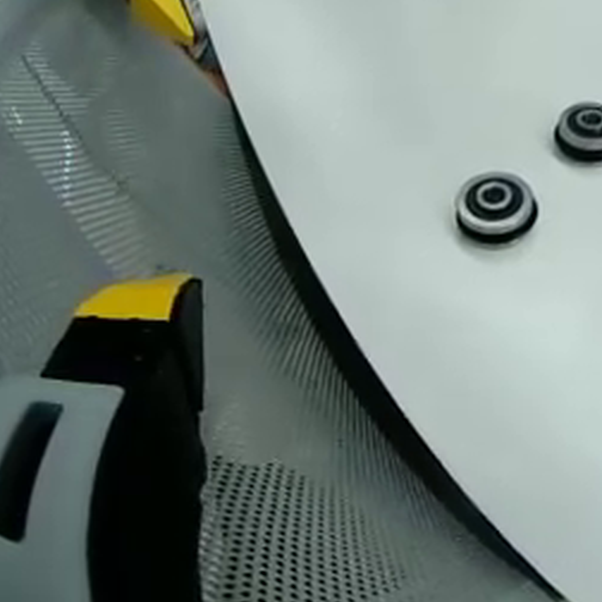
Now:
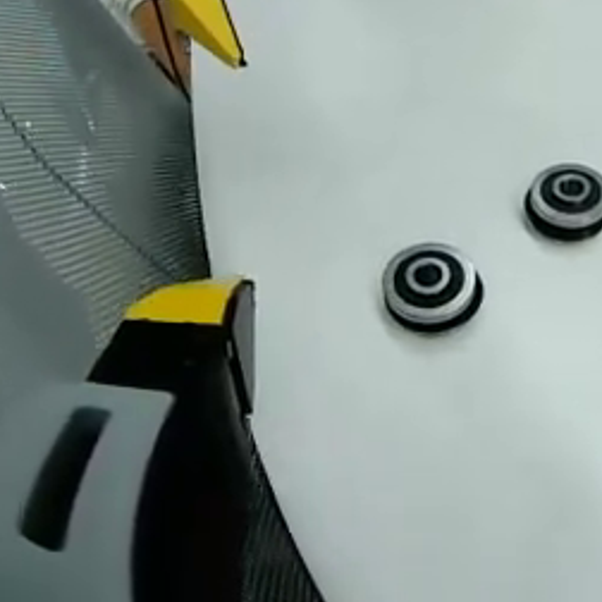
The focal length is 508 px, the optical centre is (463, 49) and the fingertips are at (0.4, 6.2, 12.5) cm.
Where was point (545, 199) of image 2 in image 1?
[571, 129]
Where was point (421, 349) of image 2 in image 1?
[491, 259]
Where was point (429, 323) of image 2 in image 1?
[498, 233]
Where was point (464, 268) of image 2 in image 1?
[521, 189]
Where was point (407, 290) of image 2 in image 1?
[478, 208]
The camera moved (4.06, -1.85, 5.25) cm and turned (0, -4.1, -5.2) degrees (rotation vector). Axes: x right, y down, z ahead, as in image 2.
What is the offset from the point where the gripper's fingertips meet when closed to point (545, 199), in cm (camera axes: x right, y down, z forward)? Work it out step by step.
Same point in image 1: (571, 129)
Lens distortion: small
With the camera's turn undone = (571, 129) rotated by (0, 4.1, 5.2) degrees = (602, 142)
Disparity in x = 602 − 545 = 57 px
Pixels from centre = 602 − 463 = 139 px
Depth = (focal length × move right − pixels from centre × move ahead) ÷ disparity = (508 × 4.06 − 139 × 5.25) ÷ 57 = (2062.48 − 729.75) ÷ 57 = 1332.73 ÷ 57 = 23.4 cm
Right of the camera ≈ 3.9 cm
Down from the camera ≈ 7.2 cm
From the fingertips = (right, down, depth) − fingertips = (3.9, 7.2, 23.4) − (0.4, 6.2, 12.5) = (3.5, 1.0, 10.9) cm
Is that point where the fingertips would close? no
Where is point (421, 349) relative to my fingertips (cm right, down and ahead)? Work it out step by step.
Same point in image 1: (491, 259)
Lens distortion: too large to triangulate
Depth by eye ≈ 19.0 cm
Right of the camera ≈ -1.8 cm
Down from the camera ≈ 12.9 cm
From the fingertips = (right, down, depth) − fingertips = (-1.8, 12.9, 19.0) − (0.4, 6.2, 12.5) = (-2.2, 6.7, 6.5) cm
Is that point where the fingertips would close? no
